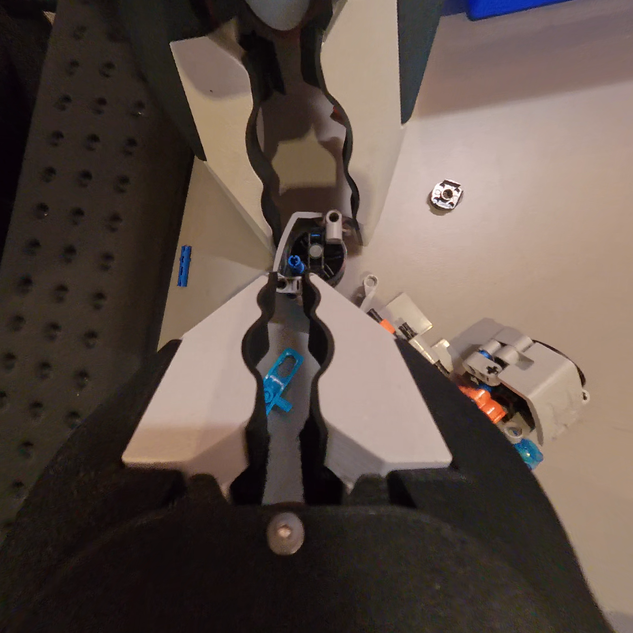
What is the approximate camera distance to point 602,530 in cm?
17.4

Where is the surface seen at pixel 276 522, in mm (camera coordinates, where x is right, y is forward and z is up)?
(-7, 52, -32)

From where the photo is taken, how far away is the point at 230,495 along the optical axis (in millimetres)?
178

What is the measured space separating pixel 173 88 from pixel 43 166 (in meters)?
0.123

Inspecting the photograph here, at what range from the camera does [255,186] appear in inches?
5.44

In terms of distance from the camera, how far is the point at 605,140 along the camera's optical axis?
18.0cm

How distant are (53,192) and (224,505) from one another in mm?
206

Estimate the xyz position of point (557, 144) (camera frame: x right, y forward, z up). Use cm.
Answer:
(12.5, 18.1, 9.1)

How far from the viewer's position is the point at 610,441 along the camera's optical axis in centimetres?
17.6

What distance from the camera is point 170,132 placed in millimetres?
175

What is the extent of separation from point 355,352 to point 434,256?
0.113 m

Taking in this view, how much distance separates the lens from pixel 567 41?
0.183 m

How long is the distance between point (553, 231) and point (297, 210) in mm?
135

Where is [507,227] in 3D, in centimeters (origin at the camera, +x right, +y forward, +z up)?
(10.0, 18.1, 4.7)

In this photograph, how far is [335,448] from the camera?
0.072 m

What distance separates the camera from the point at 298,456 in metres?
0.182

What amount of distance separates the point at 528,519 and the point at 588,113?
214 millimetres
